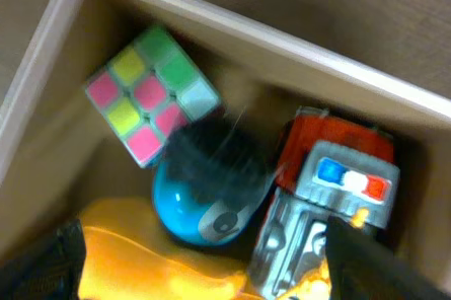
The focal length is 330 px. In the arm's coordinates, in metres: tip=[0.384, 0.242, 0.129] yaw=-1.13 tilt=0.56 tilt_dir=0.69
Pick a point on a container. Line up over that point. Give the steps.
Container: at (111, 2)
Going straight down, the gripper lands at: (219, 201)
Error right in the picture ≈ -0.057 m
Error up in the picture ≈ 0.106 m
Picture right, in the arm's axes = (cos(yaw), sin(yaw)) = (cos(-1.13), sin(-1.13)) = (0.427, -0.904)
Picture up, in the arm's axes = (-sin(yaw), cos(yaw)) = (0.904, 0.427)
Move = error right * picture right + error up * picture up = -0.057 * (0.427, -0.904) + 0.106 * (0.904, 0.427) = (0.071, 0.097) m
Goal = tip + move = (0.384, 0.242) + (0.071, 0.097) = (0.455, 0.339) m
Distance to move = sqrt(0.071^2 + 0.097^2) = 0.120 m
Lined up to begin with (within 0.02 m)? 0.120 >= 0.02, so no
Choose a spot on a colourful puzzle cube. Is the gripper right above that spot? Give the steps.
Colourful puzzle cube: at (150, 91)
Going straight down, the gripper lands at: (219, 201)
Error right in the picture ≈ -0.041 m
Error up in the picture ≈ 0.059 m
Picture right, in the arm's axes = (cos(yaw), sin(yaw)) = (cos(-1.13), sin(-1.13)) = (0.427, -0.904)
Picture up, in the arm's axes = (-sin(yaw), cos(yaw)) = (0.904, 0.427)
Move = error right * picture right + error up * picture up = -0.041 * (0.427, -0.904) + 0.059 * (0.904, 0.427) = (0.036, 0.062) m
Goal = tip + move = (0.384, 0.242) + (0.036, 0.062) = (0.420, 0.304) m
Distance to move = sqrt(0.036^2 + 0.062^2) = 0.072 m
Lined up (within 0.02 m)? 0.072 >= 0.02, so no
